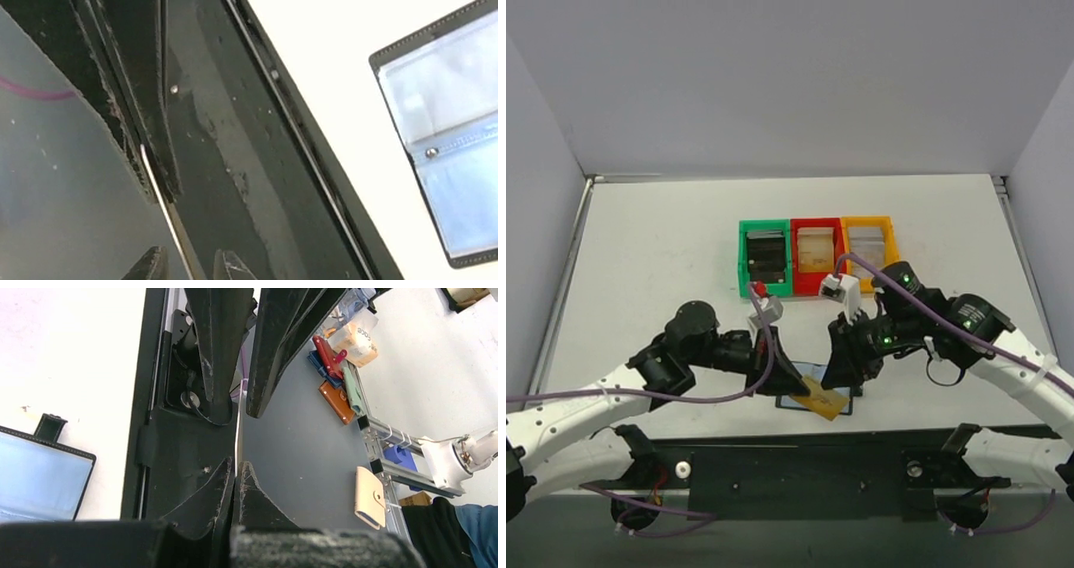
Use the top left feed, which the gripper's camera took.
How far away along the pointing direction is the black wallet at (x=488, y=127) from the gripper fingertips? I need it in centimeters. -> 14.2 cm
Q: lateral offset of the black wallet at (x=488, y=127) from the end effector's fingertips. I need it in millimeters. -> 185 mm right
